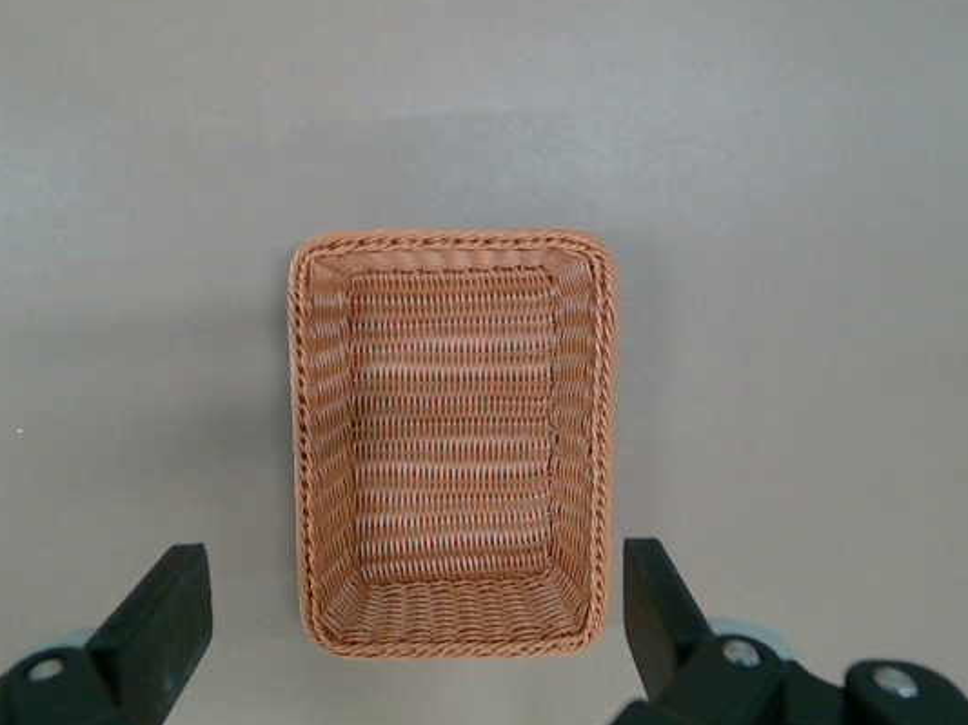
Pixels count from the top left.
Prompt: What's the distance from the claw tips to the basket at column 453, row 349? Roughly is fine. Don't use digits.
Response: Forty-three centimetres

